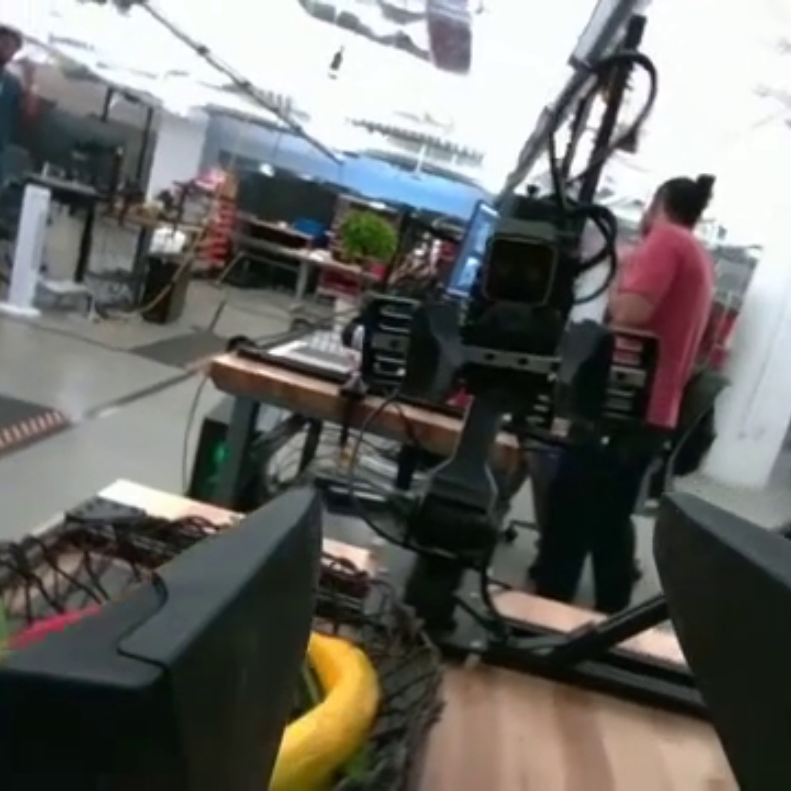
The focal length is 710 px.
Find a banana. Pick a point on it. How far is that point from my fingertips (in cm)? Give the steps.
Where the fingertips would meet: pixel (503, 525), depth ≈ 11.0 cm
Banana: pixel (324, 739), depth ≈ 41.8 cm
Ahead = object depth − fingertip depth = 41.8 − 11.0 = 30.8 cm
Right of the fingertips ≈ -7.7 cm
Down from the fingertips ≈ 18.1 cm
Total distance = √(ahead² + right² + down²) = √(30.8² + (-7.7)² + 18.1²) = 36.5 cm
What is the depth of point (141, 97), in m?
5.430
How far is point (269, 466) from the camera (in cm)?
238.2
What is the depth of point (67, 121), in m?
5.243
